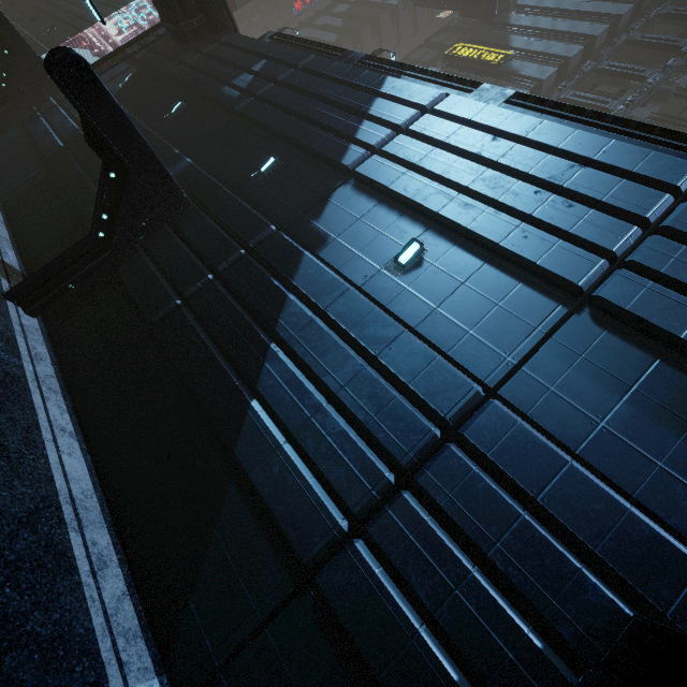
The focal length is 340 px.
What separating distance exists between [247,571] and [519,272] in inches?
262

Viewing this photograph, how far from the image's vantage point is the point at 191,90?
44.5ft

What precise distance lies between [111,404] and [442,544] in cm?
675

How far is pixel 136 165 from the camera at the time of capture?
816cm

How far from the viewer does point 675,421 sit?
463 cm

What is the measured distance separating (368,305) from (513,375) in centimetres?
276

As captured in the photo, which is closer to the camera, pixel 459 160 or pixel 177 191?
pixel 459 160

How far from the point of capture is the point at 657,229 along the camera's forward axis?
19.5 feet

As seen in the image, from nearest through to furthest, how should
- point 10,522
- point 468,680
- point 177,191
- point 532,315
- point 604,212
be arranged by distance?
1. point 468,680
2. point 10,522
3. point 532,315
4. point 604,212
5. point 177,191

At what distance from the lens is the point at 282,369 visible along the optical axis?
246 inches

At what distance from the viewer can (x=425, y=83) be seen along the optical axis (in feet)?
34.2

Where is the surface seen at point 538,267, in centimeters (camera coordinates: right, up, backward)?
(343, 133, -604)

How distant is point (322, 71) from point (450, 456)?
41.7 ft

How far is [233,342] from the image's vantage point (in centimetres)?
680

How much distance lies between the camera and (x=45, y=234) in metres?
11.0

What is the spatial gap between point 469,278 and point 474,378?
1986mm

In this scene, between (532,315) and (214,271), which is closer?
(532,315)

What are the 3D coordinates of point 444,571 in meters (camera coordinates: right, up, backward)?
(1.26, -2.84, -4.27)

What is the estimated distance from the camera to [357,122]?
31.1ft

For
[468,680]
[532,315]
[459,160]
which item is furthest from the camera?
[459,160]

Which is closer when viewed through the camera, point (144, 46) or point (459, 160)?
point (459, 160)

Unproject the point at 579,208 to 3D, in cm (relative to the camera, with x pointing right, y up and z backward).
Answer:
(438, 250, -639)

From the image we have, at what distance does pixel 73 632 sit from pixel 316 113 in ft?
40.1
